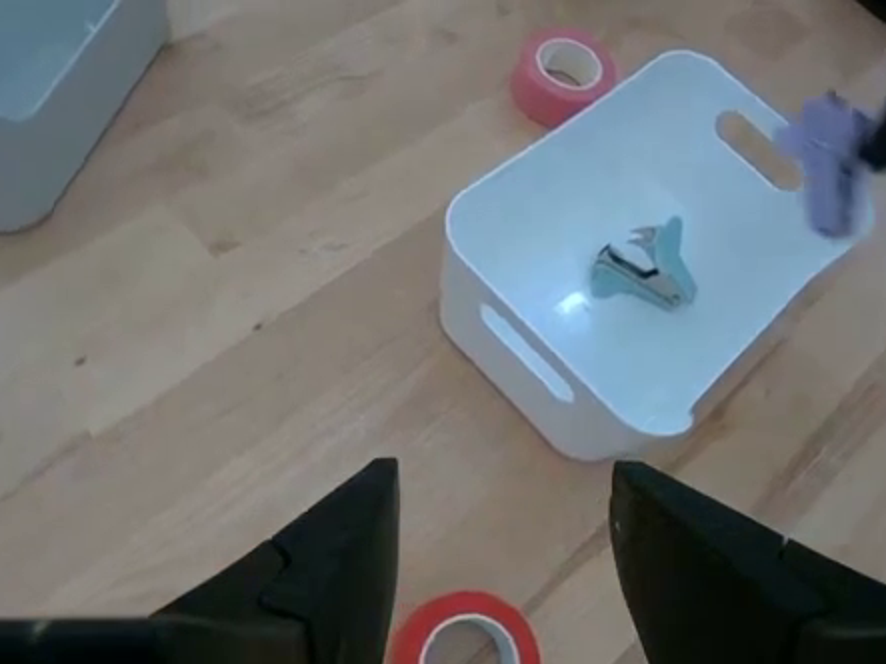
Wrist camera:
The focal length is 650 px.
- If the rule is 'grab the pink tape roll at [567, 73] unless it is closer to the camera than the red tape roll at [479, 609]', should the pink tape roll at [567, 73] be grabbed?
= yes
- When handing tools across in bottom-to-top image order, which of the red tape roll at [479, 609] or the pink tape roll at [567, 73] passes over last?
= the pink tape roll
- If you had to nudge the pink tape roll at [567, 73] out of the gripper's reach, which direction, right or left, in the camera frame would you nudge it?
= right
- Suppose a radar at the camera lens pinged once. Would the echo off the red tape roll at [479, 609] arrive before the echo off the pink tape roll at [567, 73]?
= yes
